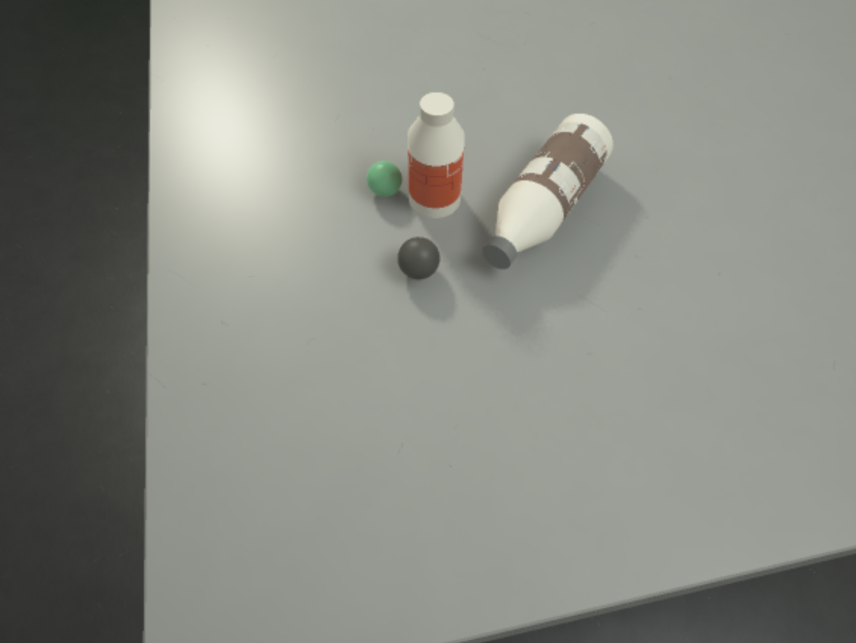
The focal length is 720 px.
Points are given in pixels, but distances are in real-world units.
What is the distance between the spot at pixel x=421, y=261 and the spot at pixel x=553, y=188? 5.6 inches
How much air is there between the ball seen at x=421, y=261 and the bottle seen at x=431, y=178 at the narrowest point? 1.9 inches
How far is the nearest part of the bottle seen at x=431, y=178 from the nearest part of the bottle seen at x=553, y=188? 1.7 inches
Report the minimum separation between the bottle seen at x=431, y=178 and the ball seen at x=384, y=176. 0.3 inches
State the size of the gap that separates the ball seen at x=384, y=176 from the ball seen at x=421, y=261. 2.8 inches
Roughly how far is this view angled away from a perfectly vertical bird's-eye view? 32°
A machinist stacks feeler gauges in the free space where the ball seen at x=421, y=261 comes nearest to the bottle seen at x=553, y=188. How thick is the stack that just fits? 1.6 inches
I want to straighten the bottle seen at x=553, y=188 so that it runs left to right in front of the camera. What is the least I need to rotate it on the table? 57°
